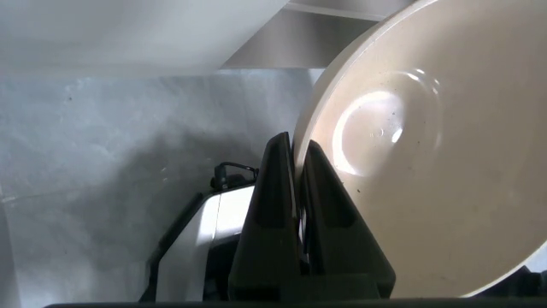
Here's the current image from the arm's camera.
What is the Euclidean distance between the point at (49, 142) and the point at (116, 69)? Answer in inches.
11.1
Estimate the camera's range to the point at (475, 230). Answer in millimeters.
143
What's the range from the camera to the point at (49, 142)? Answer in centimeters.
59.0
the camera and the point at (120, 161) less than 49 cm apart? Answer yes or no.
No
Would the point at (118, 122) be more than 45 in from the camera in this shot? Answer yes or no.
No
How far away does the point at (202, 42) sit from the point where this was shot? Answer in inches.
15.9
